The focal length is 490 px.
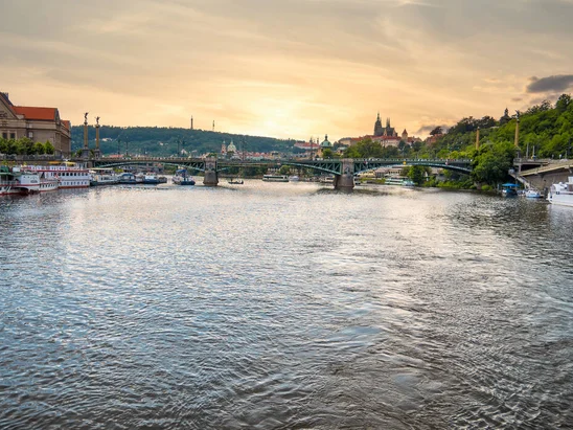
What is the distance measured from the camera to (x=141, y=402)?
1073 cm

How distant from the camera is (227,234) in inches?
1443

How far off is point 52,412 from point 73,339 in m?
4.17

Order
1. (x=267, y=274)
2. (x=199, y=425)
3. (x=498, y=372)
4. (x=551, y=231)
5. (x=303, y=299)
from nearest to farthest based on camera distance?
(x=199, y=425) < (x=498, y=372) < (x=303, y=299) < (x=267, y=274) < (x=551, y=231)

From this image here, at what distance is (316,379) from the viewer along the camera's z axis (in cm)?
1198

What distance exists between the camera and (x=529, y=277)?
23.6 meters

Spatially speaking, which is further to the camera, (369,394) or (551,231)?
(551,231)

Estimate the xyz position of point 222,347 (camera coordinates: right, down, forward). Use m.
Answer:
(-1.83, 3.78, 13.80)

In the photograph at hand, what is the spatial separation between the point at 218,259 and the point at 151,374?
569 inches

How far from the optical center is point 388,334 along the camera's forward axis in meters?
15.2

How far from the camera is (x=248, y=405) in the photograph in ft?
35.2

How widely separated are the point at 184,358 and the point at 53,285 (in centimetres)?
993

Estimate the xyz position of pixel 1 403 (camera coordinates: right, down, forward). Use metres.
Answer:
(-6.21, 4.10, 10.46)

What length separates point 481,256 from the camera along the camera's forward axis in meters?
29.1

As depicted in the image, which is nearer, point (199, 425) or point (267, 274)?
point (199, 425)

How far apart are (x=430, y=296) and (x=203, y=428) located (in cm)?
1253

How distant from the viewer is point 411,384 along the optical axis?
1183 centimetres

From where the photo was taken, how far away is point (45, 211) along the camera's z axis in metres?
49.6

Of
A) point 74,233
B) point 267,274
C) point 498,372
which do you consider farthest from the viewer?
point 74,233

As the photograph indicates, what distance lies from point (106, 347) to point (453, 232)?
32.8 m

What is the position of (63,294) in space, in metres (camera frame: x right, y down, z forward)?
(-8.68, 3.09, 18.71)

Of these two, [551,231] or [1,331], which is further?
[551,231]

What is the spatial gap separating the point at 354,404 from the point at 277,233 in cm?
2731
